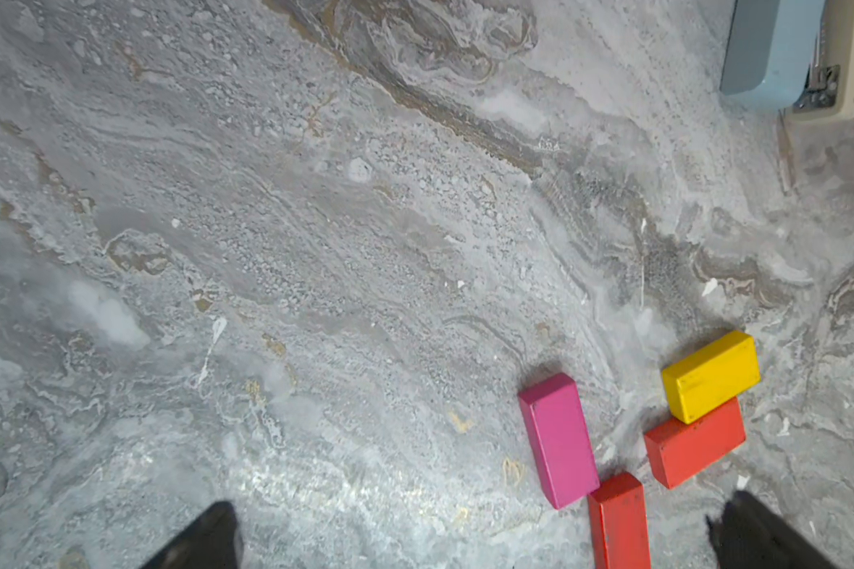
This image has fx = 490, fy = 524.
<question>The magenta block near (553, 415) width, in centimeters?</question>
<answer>3.1 cm.</answer>
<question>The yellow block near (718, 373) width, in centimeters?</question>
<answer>3.2 cm.</answer>
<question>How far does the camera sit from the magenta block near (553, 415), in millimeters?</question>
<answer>247 mm.</answer>
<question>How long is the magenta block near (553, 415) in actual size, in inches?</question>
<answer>2.5 in.</answer>
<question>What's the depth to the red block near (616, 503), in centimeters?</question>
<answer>26.6 cm.</answer>
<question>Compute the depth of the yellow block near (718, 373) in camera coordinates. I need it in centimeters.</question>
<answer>28.0 cm.</answer>
